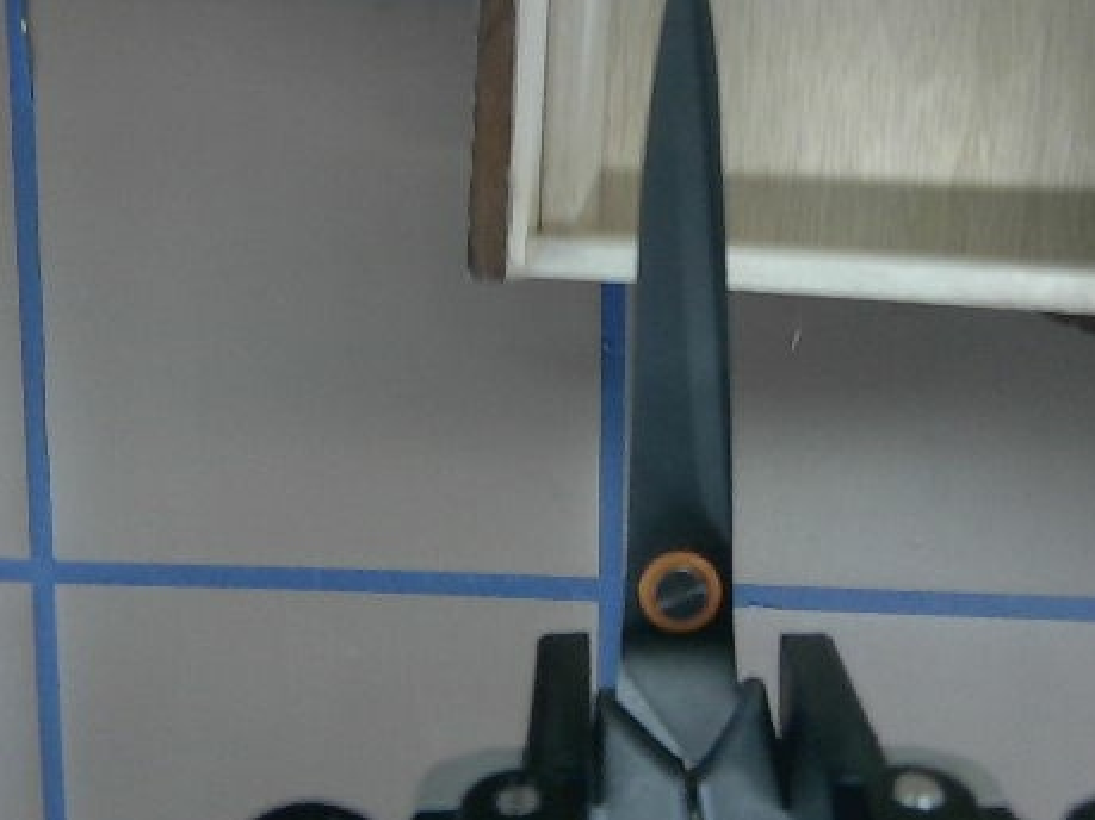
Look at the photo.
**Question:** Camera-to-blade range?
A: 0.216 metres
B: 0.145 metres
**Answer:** B: 0.145 metres

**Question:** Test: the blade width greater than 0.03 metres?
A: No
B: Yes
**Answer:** A: No

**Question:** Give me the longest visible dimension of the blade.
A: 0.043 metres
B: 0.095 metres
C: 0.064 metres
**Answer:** B: 0.095 metres

